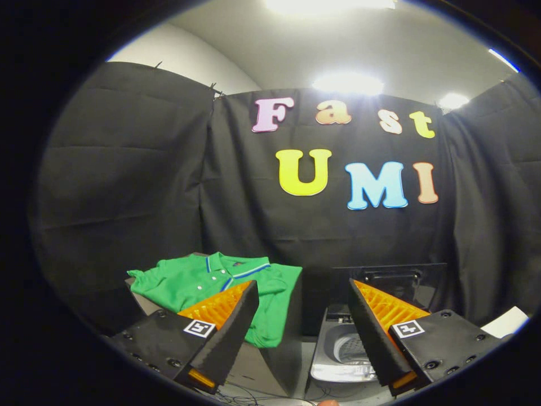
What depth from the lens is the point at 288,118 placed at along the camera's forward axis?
3.519 feet

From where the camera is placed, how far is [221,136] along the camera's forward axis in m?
1.110

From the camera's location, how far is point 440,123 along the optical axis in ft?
2.668

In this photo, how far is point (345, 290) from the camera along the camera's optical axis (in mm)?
425

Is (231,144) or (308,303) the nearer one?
(308,303)

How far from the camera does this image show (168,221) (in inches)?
34.49

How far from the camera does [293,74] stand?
2111 millimetres

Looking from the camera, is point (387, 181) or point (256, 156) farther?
point (256, 156)

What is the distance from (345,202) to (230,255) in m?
0.747

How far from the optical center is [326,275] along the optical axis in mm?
917

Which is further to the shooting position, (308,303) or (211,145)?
(211,145)

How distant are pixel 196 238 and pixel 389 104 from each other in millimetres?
1643

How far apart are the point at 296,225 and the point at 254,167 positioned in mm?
453

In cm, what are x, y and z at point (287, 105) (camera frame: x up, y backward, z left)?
(75.4, -107.9, -7.6)

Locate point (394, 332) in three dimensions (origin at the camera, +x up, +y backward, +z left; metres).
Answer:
(-0.069, -0.049, -0.052)

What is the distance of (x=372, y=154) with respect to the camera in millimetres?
924

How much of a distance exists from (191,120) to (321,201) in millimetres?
1031

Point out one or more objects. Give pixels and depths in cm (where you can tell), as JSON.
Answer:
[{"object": "small top-loading washing machine", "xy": [346, 347], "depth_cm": 35.9}, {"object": "green polo shirt", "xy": [208, 282], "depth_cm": 35.2}, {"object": "box-like stand", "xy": [275, 361]}]
